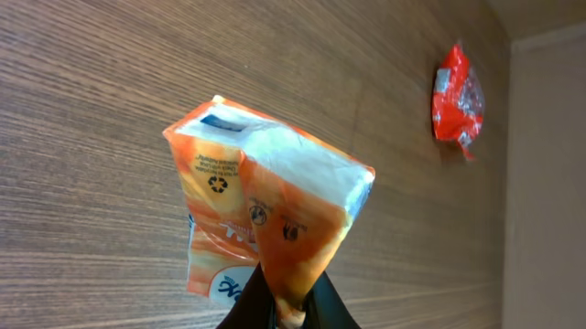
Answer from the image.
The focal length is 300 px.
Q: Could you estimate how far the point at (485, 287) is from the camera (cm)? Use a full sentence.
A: Measured from the camera, the point at (485, 287) is 49.5 cm away.
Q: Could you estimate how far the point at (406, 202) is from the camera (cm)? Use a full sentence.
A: Measured from the camera, the point at (406, 202) is 35.4 cm away.
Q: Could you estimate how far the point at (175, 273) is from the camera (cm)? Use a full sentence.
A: Measured from the camera, the point at (175, 273) is 18.7 cm away.
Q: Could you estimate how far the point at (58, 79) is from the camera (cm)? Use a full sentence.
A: Measured from the camera, the point at (58, 79) is 15.3 cm away.
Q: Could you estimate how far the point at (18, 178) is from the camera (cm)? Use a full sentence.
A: Measured from the camera, the point at (18, 178) is 14.3 cm away.
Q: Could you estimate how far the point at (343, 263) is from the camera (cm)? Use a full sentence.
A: Measured from the camera, the point at (343, 263) is 28.2 cm away.
